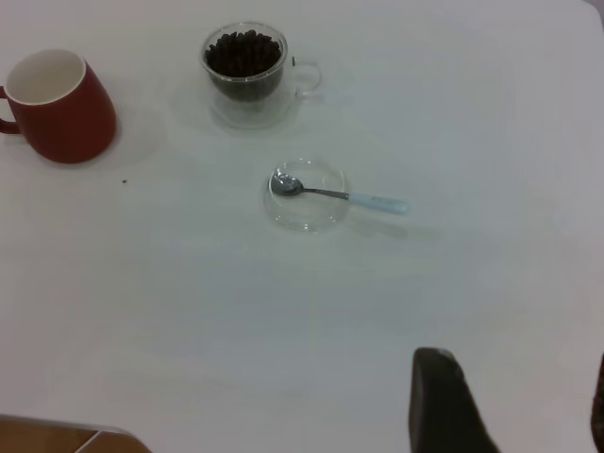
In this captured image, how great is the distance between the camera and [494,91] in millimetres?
633

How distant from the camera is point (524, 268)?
0.518m

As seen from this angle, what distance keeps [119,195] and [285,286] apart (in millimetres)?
198

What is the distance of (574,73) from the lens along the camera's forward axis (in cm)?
64.2

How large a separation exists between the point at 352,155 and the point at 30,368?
1.174 ft

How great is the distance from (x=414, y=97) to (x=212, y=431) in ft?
1.323

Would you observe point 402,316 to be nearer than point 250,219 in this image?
Yes

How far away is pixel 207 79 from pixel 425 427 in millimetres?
616

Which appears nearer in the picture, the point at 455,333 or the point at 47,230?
the point at 455,333

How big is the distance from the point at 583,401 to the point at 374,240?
0.215m

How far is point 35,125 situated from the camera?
550 mm

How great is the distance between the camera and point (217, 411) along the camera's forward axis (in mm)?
462

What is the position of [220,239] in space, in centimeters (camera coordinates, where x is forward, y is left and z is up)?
(54.6, 7.3, -0.7)

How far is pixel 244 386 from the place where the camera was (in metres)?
0.471

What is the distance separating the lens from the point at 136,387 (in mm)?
475

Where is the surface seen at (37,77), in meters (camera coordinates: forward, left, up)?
(0.554, 0.248, 0.148)

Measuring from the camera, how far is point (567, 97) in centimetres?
62.3

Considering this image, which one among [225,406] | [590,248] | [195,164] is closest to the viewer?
[225,406]

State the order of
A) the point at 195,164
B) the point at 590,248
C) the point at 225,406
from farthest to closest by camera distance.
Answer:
1. the point at 195,164
2. the point at 590,248
3. the point at 225,406

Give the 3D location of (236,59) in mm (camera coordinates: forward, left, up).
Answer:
(576, 60, 172)

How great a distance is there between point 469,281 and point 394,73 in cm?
26.8

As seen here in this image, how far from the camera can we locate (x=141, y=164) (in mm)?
597
